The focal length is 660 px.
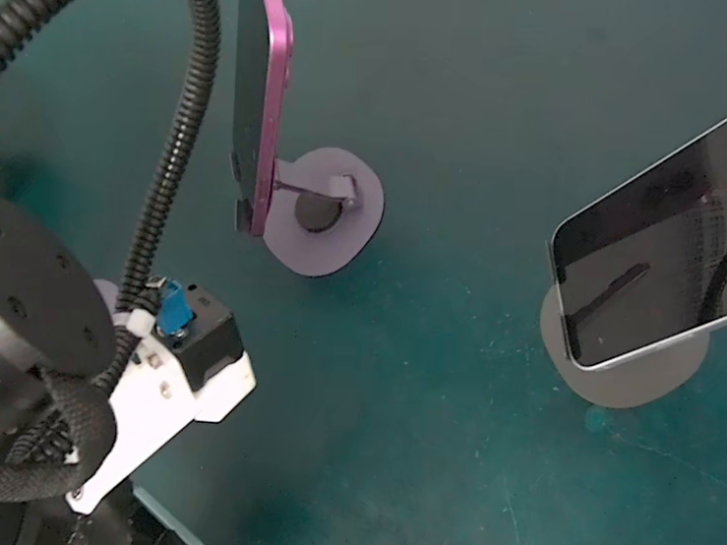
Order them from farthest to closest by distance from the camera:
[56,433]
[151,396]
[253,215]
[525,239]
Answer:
[525,239]
[253,215]
[151,396]
[56,433]

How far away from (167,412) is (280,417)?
16.4 centimetres

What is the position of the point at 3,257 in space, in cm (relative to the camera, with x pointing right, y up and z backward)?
(-9.0, 0.3, -16.4)

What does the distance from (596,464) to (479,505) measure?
0.066 metres

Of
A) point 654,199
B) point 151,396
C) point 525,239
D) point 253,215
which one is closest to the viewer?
point 151,396

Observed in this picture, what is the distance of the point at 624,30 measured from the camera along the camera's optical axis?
1.463 ft

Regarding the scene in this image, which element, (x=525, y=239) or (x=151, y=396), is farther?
(x=525, y=239)

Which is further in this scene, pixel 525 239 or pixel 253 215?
pixel 525 239

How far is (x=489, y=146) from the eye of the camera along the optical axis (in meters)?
0.441

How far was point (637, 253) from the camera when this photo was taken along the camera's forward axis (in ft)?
0.985

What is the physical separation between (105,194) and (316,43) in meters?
0.194

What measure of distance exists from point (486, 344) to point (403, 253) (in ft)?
0.258

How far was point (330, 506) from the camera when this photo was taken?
15.03 inches

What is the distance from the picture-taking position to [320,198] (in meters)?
0.451

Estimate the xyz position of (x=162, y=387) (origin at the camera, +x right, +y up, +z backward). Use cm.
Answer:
(-7.8, -4.2, -25.2)

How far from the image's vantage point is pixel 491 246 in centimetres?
41.6

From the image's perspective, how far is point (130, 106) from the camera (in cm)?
54.7

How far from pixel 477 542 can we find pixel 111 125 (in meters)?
0.412

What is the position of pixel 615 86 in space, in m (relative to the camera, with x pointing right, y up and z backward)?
(0.157, 0.105, -0.433)

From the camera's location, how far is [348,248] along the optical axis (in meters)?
0.441

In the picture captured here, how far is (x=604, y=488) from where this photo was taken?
0.346 meters

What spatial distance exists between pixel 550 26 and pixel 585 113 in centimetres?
6.9
